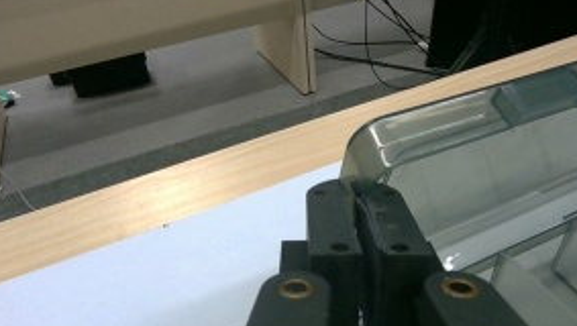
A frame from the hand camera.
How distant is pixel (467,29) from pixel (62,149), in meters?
approx. 1.465 m
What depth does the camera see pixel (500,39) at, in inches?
approx. 52.7 in
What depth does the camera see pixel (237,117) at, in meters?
approx. 1.725 m
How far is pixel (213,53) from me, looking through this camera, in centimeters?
approx. 221.9 cm
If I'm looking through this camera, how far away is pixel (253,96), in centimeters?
approx. 184.2 cm
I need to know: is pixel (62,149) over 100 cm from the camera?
yes
